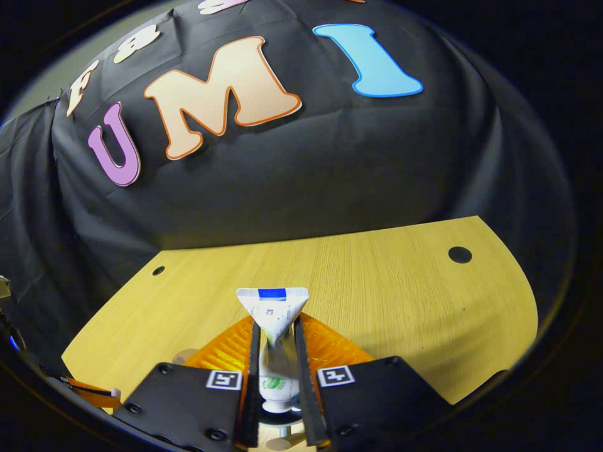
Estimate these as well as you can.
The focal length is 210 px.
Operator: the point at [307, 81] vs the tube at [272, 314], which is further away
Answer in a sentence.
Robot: My answer is the point at [307, 81].
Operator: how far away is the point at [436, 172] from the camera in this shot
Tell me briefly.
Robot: About 40.0 centimeters.
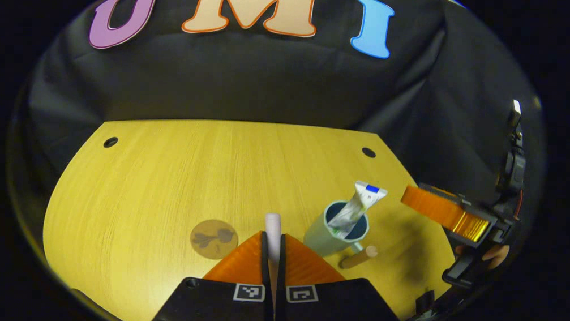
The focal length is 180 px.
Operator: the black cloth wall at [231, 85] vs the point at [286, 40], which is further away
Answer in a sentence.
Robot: My answer is the black cloth wall at [231, 85].
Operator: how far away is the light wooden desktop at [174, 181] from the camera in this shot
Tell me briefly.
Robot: About 35.2 centimeters.
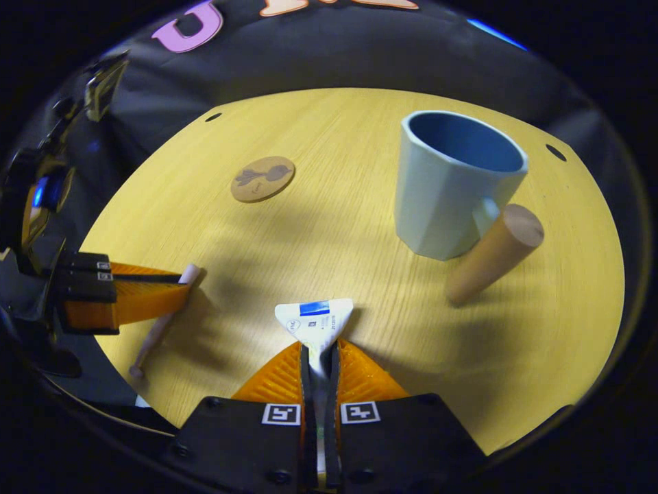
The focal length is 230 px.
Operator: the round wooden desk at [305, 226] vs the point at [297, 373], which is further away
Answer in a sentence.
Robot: My answer is the round wooden desk at [305, 226].
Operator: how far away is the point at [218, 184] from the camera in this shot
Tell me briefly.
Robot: About 28.2 centimeters.
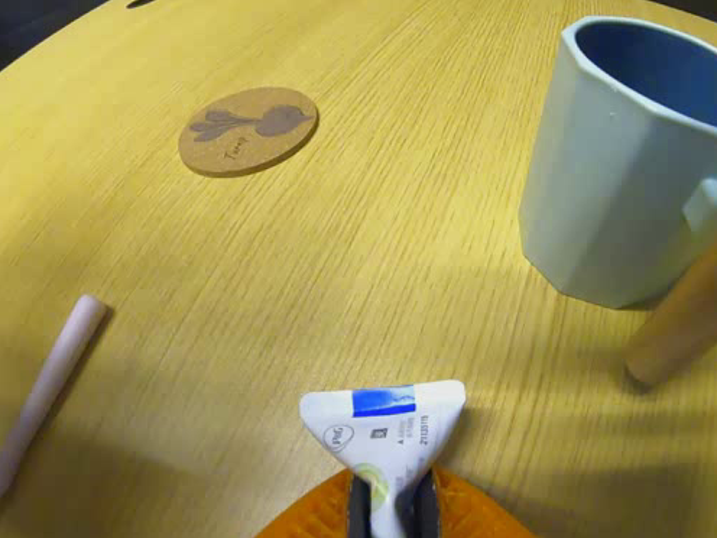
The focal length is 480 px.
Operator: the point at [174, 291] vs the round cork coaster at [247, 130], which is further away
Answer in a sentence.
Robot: My answer is the round cork coaster at [247, 130].
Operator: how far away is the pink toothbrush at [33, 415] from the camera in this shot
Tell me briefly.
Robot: About 16.9 centimeters.
